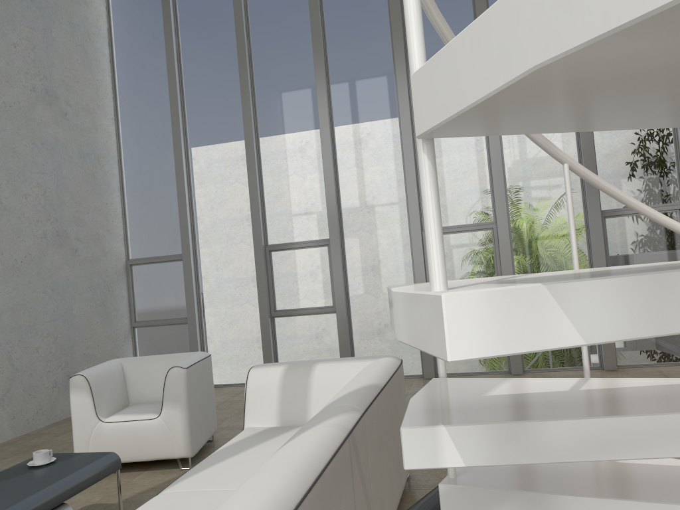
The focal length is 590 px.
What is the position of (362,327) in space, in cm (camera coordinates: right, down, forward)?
(25, 81, 665)

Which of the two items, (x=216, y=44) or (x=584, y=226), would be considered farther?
(x=216, y=44)

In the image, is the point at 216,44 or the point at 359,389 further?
the point at 216,44

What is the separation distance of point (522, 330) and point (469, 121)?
186 millimetres

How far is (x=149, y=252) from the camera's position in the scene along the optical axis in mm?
7261

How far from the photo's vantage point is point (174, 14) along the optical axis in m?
7.17

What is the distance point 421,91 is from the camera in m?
0.52

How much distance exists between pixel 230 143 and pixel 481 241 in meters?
3.14

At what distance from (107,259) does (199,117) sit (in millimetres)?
2007

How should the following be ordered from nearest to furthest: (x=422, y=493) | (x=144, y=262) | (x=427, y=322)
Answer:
(x=427, y=322) < (x=422, y=493) < (x=144, y=262)

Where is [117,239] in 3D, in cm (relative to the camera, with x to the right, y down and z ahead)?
(-270, -19, 716)

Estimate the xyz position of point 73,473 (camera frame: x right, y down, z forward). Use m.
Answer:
(-1.27, 1.04, 2.81)

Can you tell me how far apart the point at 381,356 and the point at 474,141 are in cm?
365

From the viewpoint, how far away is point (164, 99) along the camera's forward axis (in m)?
7.24

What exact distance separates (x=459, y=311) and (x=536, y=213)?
240 inches

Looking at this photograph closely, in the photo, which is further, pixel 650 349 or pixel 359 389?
pixel 650 349

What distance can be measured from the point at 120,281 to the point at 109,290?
25 centimetres

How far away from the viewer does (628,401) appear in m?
0.86

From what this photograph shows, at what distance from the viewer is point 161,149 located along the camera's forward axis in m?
7.24

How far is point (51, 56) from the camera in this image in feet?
20.7

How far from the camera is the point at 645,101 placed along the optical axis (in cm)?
47

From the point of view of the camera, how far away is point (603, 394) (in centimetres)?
92

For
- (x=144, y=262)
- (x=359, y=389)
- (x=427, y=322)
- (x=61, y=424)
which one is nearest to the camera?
(x=427, y=322)
